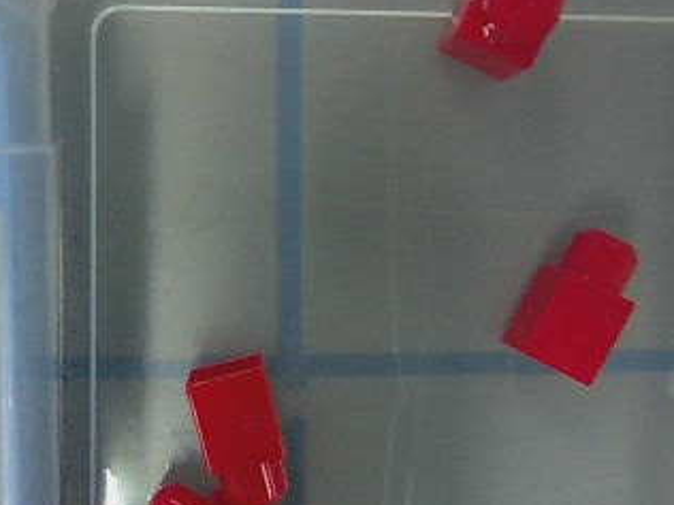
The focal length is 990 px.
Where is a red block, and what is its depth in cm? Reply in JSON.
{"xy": [572, 316], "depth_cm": 37.3}
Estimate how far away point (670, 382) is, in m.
0.410
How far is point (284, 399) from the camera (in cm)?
40.9
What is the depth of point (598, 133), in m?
0.399
